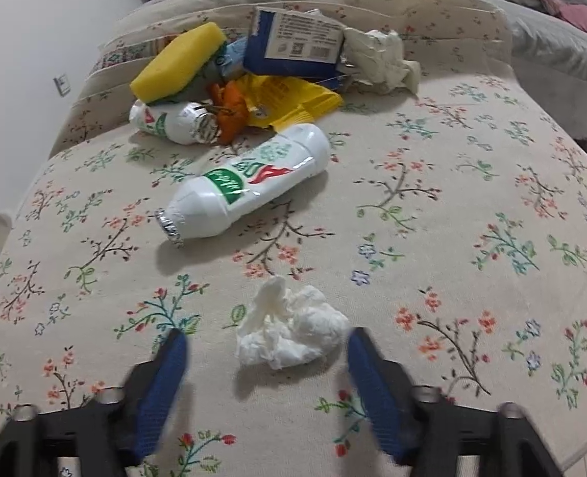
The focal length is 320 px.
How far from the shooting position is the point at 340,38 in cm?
24.3

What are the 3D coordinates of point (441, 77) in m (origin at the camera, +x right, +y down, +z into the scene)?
(0.180, -0.193, 0.313)

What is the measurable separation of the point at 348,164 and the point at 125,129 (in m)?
0.25

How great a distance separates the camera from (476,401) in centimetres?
10.9

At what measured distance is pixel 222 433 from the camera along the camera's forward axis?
0.11 meters

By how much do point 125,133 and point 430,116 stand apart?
310 mm

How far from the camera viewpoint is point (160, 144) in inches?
10.53

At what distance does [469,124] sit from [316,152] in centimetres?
16.6

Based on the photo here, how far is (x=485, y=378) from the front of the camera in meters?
0.12

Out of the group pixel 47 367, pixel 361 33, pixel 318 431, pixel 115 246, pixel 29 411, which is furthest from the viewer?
pixel 361 33

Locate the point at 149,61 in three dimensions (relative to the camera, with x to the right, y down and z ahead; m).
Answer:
(-0.152, -0.196, 0.278)

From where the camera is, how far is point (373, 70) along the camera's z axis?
250 millimetres

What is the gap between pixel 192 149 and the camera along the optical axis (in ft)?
0.83

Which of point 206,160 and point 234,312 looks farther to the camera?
point 206,160

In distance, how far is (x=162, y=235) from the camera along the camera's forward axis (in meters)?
0.19

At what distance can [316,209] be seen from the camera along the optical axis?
190 millimetres

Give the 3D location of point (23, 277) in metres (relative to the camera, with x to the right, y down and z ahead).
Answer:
(-0.212, 0.028, 0.180)

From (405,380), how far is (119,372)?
13.4 cm

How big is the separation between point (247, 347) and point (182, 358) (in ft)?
0.09

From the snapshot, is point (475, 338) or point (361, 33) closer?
point (475, 338)

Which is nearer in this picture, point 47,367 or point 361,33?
point 47,367

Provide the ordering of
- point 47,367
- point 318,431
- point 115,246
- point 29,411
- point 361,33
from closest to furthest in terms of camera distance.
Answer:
point 29,411 < point 318,431 < point 47,367 < point 115,246 < point 361,33

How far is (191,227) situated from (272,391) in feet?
0.31
